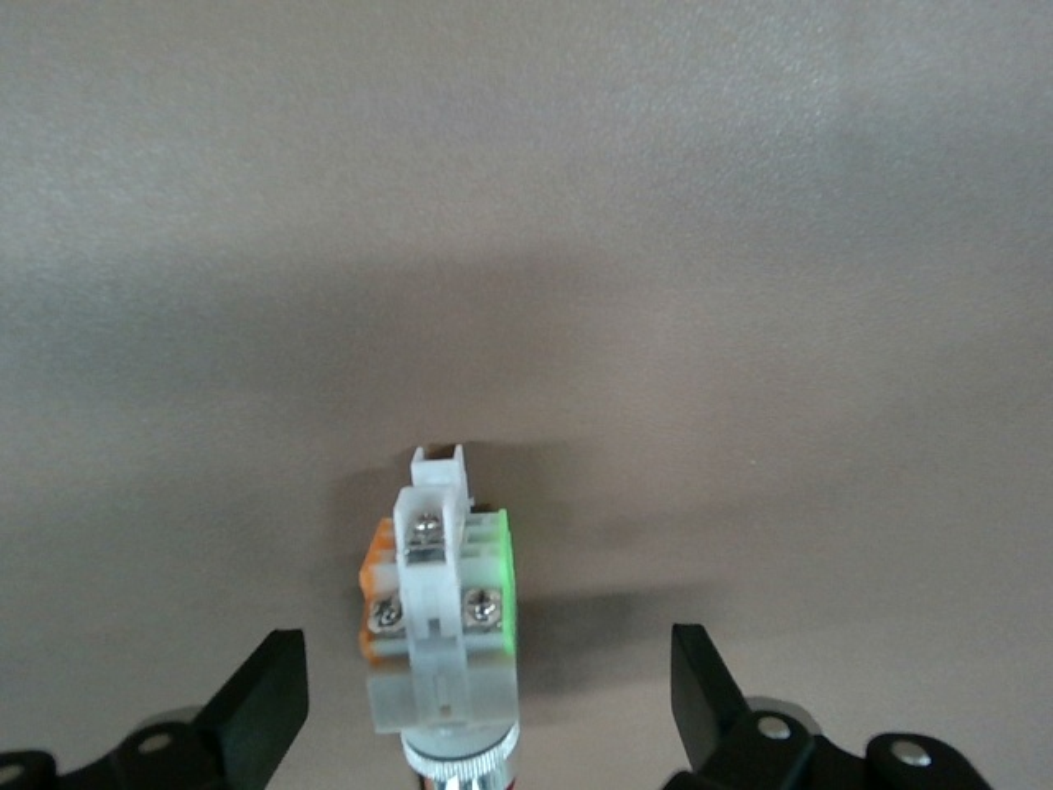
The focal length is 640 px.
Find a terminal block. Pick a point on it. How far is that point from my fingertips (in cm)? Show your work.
Where the fingertips would meet: pixel (491, 643), depth ≈ 16.4 cm
Terminal block: pixel (436, 637), depth ≈ 12.3 cm
Forward = object depth − fingertip depth = 12.3 − 16.4 = -4.1 cm
Right of the fingertips ≈ -0.8 cm
Down from the fingertips ≈ -1.6 cm
Distance = √(forward² + right² + down²) = √((-4.1)² + (-0.8)² + (-1.6)²) = 4.5 cm
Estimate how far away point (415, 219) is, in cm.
13.1
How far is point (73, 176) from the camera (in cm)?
12.6
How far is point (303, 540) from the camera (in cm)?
15.2
